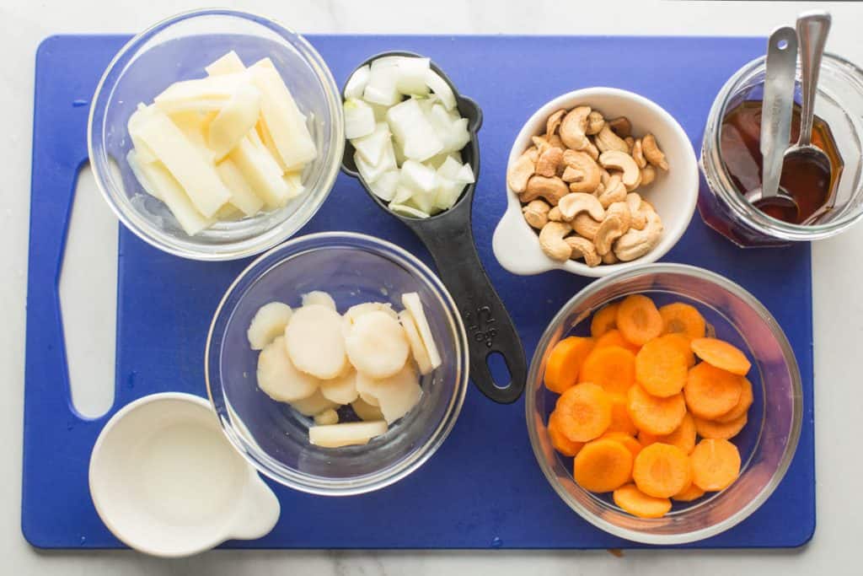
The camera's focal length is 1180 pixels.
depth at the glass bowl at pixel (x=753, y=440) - 58 centimeters
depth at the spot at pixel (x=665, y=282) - 57 centimeters
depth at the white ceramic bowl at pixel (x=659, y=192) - 57 centimeters
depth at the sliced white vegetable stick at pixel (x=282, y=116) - 53 centimeters
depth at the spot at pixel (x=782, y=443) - 57 centimeters
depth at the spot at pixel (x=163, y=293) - 59 centimeters
